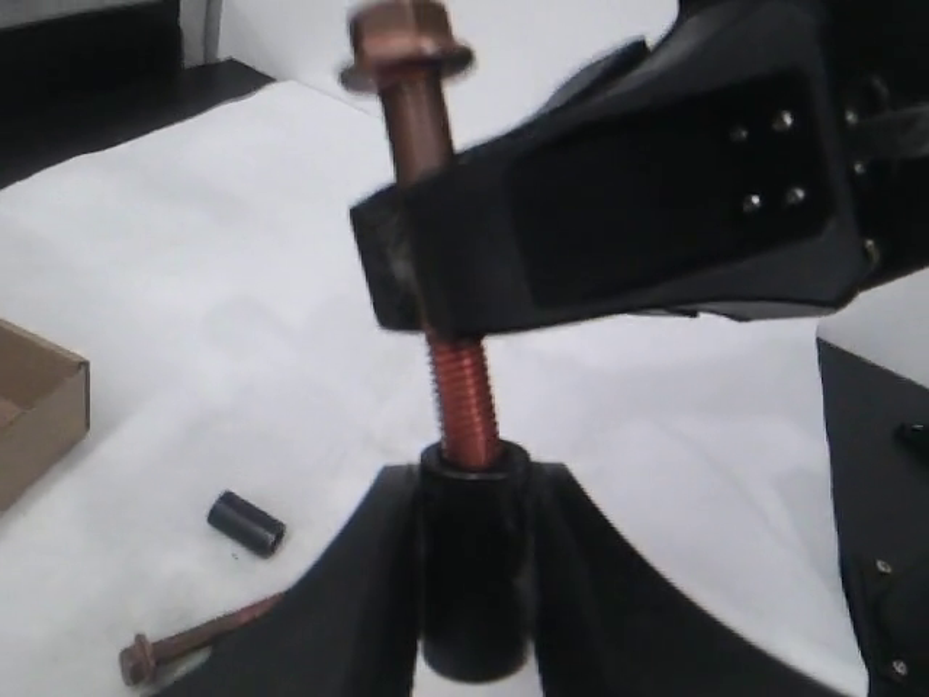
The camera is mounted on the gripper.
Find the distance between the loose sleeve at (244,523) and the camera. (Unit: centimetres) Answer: approx. 33.5 cm
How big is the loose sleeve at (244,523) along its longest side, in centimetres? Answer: approx. 3.7 cm
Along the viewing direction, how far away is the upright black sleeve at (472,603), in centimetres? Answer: approx. 10.0 cm
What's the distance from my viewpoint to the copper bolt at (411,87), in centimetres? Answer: approx. 9.5 cm
